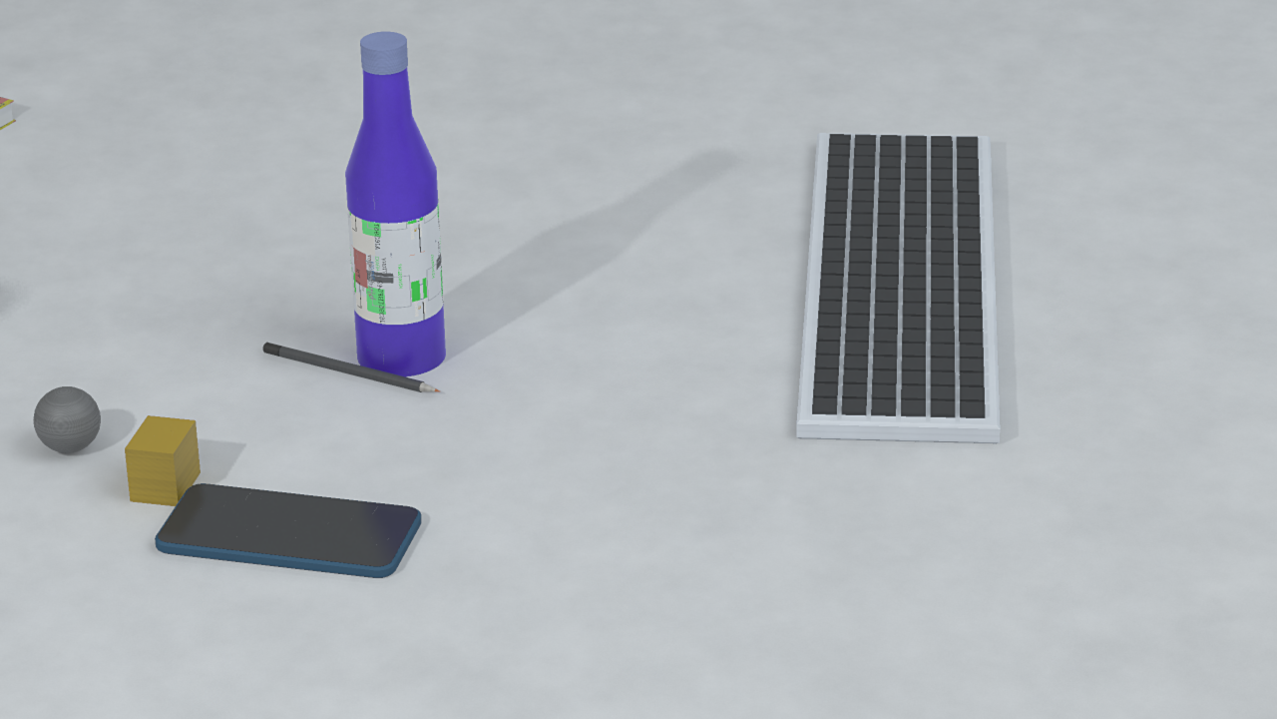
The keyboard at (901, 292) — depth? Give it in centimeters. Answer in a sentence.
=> The keyboard at (901, 292) is at a depth of 230 cm.
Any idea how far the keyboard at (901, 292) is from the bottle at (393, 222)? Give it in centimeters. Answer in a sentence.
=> The Euclidean distance from the keyboard at (901, 292) to the bottle at (393, 222) measures 36 cm.
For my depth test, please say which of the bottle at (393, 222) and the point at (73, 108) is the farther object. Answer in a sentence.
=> From the camera's viewpoint, the farther of the bottle at (393, 222) and the point at (73, 108) is the point at (73, 108).
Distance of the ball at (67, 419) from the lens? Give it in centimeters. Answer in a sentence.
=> Judging by eye, the ball at (67, 419) is 213 cm from the camera.
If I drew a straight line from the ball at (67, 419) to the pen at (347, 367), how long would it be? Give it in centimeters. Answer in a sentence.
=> The Euclidean distance from the ball at (67, 419) to the pen at (347, 367) measures 20 cm.
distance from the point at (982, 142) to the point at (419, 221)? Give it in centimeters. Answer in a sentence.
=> The distance of the point at (982, 142) from the point at (419, 221) is about 52 cm.
